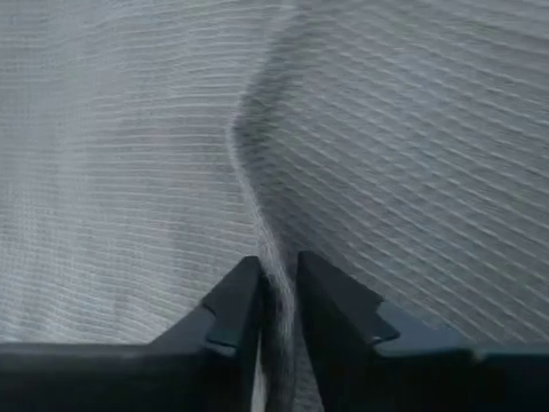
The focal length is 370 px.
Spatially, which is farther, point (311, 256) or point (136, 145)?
point (136, 145)

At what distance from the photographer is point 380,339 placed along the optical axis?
0.203ft

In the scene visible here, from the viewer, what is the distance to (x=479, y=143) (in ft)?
0.333

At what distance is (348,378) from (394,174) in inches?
2.42

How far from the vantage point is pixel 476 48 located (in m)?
0.103

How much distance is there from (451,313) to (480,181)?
3.5 cm

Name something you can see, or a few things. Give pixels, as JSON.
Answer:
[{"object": "towel", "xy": [270, 269]}]

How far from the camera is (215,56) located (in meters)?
0.128

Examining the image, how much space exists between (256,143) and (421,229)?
0.056m

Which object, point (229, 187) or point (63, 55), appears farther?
point (63, 55)

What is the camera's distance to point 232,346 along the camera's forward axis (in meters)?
0.057

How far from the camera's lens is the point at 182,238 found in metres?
0.134

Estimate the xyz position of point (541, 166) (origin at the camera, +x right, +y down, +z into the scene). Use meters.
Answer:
(0.066, -0.010, 0.097)

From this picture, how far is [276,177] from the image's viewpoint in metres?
0.120

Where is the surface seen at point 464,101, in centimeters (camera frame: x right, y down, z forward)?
(5.0, -2.8, 10.3)

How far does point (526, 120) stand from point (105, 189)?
0.146m

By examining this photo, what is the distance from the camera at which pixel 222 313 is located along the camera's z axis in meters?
0.069

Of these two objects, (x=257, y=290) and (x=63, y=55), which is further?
(x=63, y=55)
